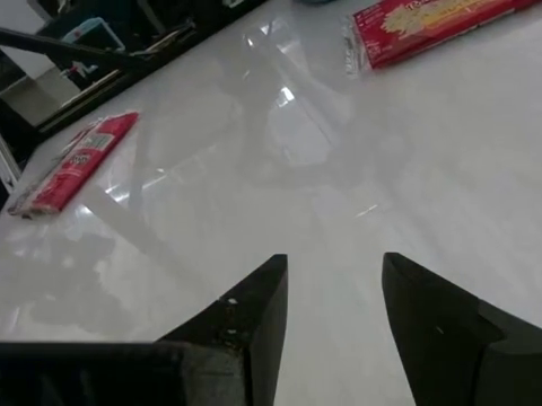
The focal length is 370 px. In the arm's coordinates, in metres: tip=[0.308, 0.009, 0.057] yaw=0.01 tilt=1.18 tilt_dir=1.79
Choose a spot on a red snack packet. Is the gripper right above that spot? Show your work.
Red snack packet: pixel (399, 27)
Spot straight below the gripper: (394, 347)
Gap right in the picture ≈ 0.054 m
Gap up in the picture ≈ 0.250 m
Picture right, in the arm's axes = (cos(yaw), sin(yaw)) = (cos(0.01), sin(0.01)) = (1.000, 0.010)
Picture up, in the arm's axes = (-sin(yaw), cos(yaw)) = (-0.010, 1.000)
Move = gap right × picture right + gap up × picture up = 0.054 × (1.000, 0.010) + 0.250 × (-0.010, 1.000) = (0.051, 0.251) m
Goal = tip + move = (0.308, 0.009) + (0.051, 0.251) = (0.359, 0.260) m
Length of the move = √(0.051² + 0.251²) = 0.256 m
Lined up (within 0.02 m)? 0.256 ≥ 0.02, so no
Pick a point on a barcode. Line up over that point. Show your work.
Barcode: pixel (97, 141)
Spot straight below the gripper: (394, 347)
Gap right in the picture ≈ -0.303 m
Gap up in the picture ≈ 0.294 m
Picture right, in the arm's axes = (cos(yaw), sin(yaw)) = (cos(0.01), sin(0.01)) = (1.000, 0.010)
Picture up, in the arm's axes = (-sin(yaw), cos(yaw)) = (-0.010, 1.000)
Move = gap right × picture right + gap up × picture up = -0.303 × (1.000, 0.010) + 0.294 × (-0.010, 1.000) = (-0.306, 0.291) m
Goal = tip + move = (0.308, 0.009) + (-0.306, 0.291) = (0.002, 0.300) m
Length of the move = √((-0.306)² + 0.291²) = 0.422 m
Lined up to begin with (within 0.02 m)? 0.422 ≥ 0.02, so no
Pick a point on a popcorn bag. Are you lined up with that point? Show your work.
Popcorn bag: pixel (42, 201)
Spot straight below the gripper: (394, 347)
Gap right in the picture ≈ -0.334 m
Gap up in the picture ≈ 0.203 m
Picture right, in the arm's axes = (cos(yaw), sin(yaw)) = (cos(0.01), sin(0.01)) = (1.000, 0.010)
Picture up, in the arm's axes = (-sin(yaw), cos(yaw)) = (-0.010, 1.000)
Move = gap right × picture right + gap up × picture up = -0.334 × (1.000, 0.010) + 0.203 × (-0.010, 1.000) = (-0.336, 0.200) m
Goal = tip + move = (0.308, 0.009) + (-0.336, 0.200) = (-0.028, 0.209) m
Length of the move = √((-0.336)² + 0.200²) = 0.391 m
Lined up (within 0.02 m)? 0.391 ≥ 0.02, so no
